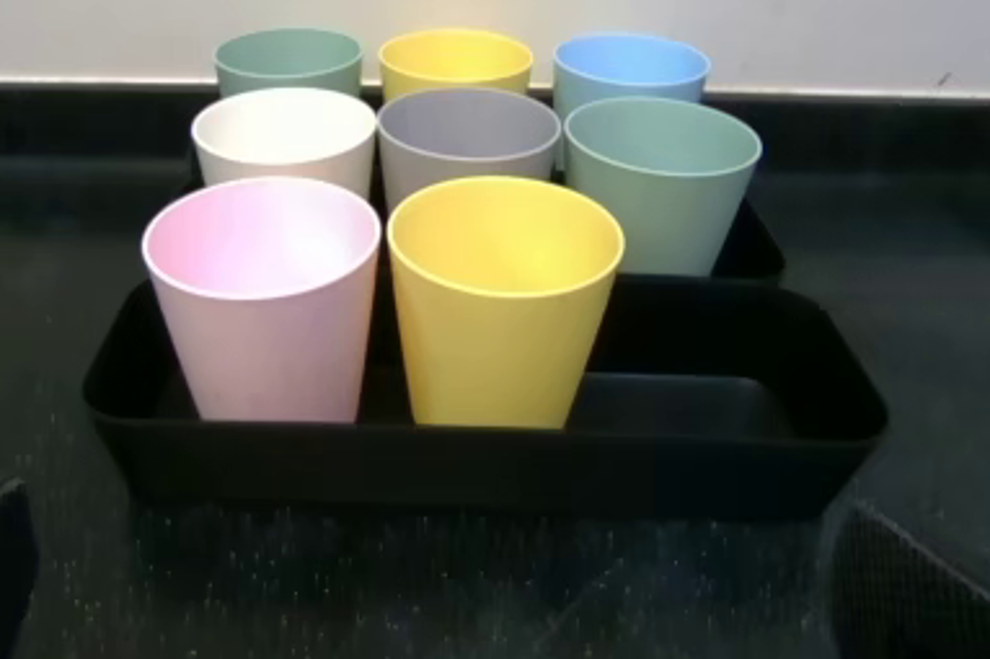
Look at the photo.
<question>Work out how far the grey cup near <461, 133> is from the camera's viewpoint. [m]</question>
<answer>Estimated at 0.406m.</answer>
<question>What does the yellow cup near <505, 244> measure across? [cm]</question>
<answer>6.5cm wide.</answer>
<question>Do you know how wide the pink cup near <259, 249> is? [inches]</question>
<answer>Probably around 2.6in.</answer>
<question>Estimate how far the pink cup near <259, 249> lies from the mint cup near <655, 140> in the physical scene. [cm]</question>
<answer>About 20.2cm apart.</answer>
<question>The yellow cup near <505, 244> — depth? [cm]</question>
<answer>Estimated at 31.3cm.</answer>
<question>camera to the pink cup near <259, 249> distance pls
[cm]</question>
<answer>It's 30.9cm away.</answer>
